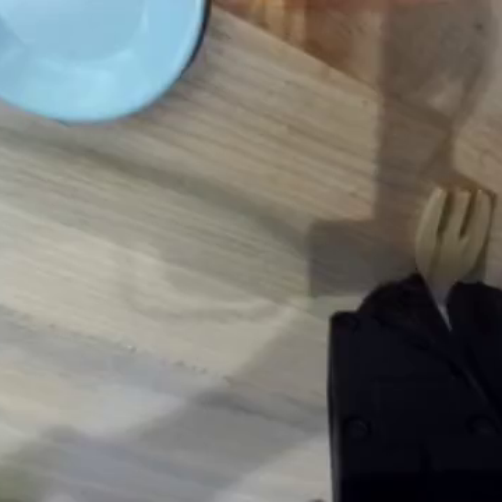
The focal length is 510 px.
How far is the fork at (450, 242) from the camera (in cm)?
21.5
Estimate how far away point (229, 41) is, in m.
0.16
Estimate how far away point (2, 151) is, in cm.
16.9
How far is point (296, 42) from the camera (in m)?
0.16
